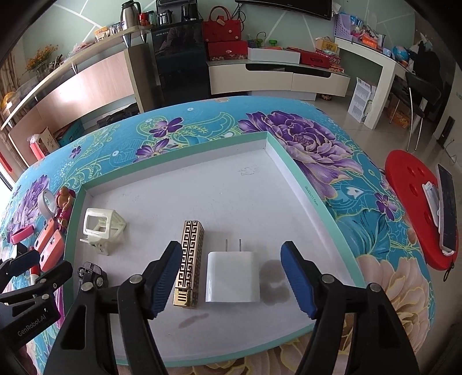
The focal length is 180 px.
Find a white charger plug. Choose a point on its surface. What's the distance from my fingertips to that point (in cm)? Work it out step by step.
Where the fingertips would meet: at (231, 247), depth ≈ 12.9 cm
White charger plug: at (231, 275), depth ≈ 12.7 cm
Forward = object depth - fingertip depth = 12.7 - 12.9 = -0.2 cm
Right of the fingertips ≈ 0.0 cm
Down from the fingertips ≈ 2.3 cm
Distance = √(forward² + right² + down²) = √((-0.2)² + 0.0² + 2.3²) = 2.3 cm
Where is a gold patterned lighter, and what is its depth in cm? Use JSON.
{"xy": [189, 265], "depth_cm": 14.0}
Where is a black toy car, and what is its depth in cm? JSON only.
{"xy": [92, 274], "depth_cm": 12.6}
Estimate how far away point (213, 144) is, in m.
0.229
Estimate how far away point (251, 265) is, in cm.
13.2
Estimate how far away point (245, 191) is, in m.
0.210
